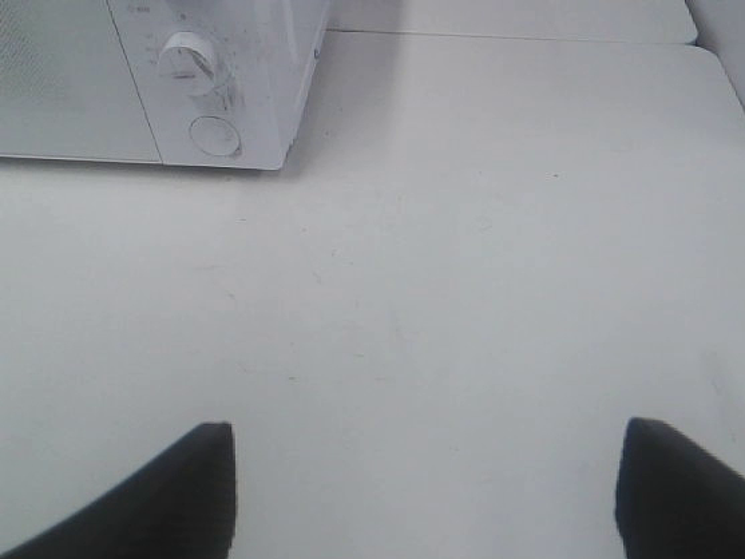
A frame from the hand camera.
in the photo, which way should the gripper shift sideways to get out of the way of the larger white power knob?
Right
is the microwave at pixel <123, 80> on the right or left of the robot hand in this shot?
Left
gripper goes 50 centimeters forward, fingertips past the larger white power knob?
Yep
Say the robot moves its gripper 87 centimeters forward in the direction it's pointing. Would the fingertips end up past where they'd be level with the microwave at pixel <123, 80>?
Yep
